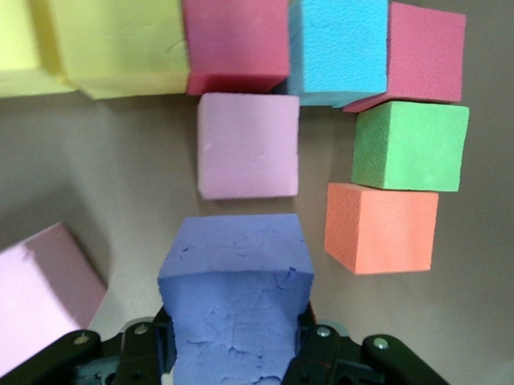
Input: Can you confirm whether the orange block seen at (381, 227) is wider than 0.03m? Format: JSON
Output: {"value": true}
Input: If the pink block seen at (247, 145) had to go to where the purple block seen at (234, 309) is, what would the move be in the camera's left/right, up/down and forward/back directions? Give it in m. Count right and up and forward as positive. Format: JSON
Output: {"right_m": -0.003, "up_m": -0.076, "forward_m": -0.062}
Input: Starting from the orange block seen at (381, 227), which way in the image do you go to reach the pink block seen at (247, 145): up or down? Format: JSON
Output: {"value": "up"}
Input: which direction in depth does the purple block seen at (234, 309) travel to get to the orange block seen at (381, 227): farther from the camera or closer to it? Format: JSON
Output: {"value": "farther"}
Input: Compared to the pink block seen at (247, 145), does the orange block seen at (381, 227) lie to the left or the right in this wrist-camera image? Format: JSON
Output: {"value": "right"}
